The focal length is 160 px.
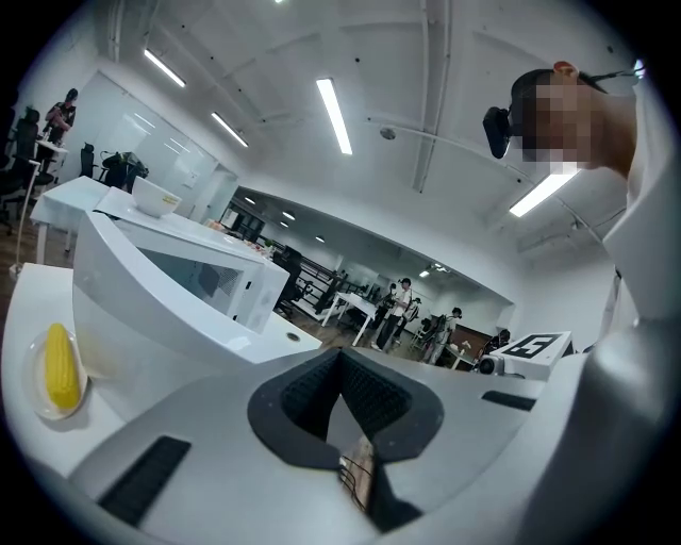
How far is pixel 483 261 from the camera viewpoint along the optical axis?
2.601 m

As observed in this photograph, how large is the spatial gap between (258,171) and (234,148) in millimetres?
1022

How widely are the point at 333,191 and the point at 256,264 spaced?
360.8 cm

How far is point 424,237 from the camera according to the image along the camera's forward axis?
2.974 meters

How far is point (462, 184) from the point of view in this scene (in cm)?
226.7

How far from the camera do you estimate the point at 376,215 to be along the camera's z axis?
3233 mm

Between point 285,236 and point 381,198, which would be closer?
point 381,198

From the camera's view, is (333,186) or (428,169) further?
(333,186)

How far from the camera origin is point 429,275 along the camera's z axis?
15.475 feet

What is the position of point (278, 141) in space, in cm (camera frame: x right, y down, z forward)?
(-163.1, -349.1, 347.2)

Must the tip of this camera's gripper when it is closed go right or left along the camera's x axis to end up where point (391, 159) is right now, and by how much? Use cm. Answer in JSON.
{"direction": "right", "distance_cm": 100.6}

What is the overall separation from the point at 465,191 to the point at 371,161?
194.9cm

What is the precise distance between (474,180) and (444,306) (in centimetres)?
370.4

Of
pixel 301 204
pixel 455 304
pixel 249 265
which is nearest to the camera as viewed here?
pixel 249 265

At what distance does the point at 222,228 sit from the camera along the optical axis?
2977mm

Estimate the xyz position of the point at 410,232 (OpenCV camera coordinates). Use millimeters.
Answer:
(1435, -778, 3049)

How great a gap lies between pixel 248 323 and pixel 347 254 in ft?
14.844

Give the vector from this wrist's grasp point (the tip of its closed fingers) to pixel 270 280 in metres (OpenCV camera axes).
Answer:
(-0.188, -0.028, 0.295)

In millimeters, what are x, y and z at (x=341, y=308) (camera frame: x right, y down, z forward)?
(50, 1001, 4249)

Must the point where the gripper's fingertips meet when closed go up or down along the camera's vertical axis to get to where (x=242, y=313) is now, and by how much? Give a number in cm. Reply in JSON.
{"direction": "down", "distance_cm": 5.9}

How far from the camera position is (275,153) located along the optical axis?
3.999 metres

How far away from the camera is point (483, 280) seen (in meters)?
2.586

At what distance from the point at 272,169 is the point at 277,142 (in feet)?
2.586

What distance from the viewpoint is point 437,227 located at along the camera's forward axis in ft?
9.494

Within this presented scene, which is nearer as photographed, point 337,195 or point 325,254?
point 337,195

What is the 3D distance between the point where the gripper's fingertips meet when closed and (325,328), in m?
3.035

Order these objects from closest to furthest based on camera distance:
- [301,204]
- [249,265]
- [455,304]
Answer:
[249,265] < [301,204] < [455,304]
